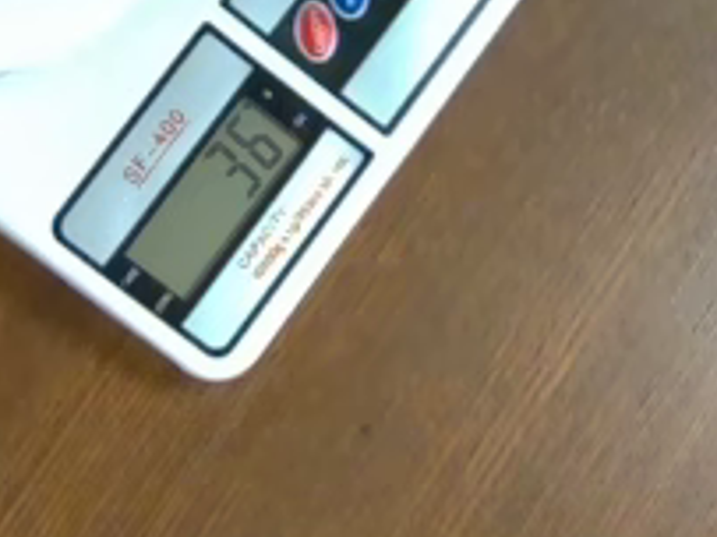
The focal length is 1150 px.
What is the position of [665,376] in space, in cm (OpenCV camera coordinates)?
(8.2, 3.0, 32.8)

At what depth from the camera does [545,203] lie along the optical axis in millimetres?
329

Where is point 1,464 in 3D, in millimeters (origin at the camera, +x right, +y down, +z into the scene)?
(-94, 52, 291)

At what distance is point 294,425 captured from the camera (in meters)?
0.307

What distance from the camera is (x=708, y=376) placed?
1.084 feet

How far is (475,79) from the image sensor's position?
331 mm

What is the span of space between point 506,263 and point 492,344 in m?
0.023

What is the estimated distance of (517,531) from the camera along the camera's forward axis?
31.4 cm

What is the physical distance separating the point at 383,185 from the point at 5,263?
0.336 feet

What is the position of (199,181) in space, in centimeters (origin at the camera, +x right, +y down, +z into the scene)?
(-4.1, -2.2, 29.2)

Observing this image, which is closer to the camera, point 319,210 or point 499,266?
point 319,210

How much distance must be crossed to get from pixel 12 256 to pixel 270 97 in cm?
8.0

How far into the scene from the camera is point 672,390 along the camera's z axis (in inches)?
12.91

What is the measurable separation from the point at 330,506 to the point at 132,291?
0.079 meters

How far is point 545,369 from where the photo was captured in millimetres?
322

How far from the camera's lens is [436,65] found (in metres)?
0.312

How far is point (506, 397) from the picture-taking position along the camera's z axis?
12.55 inches

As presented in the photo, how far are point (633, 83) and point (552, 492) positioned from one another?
117 millimetres

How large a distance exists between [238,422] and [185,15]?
4.20 inches
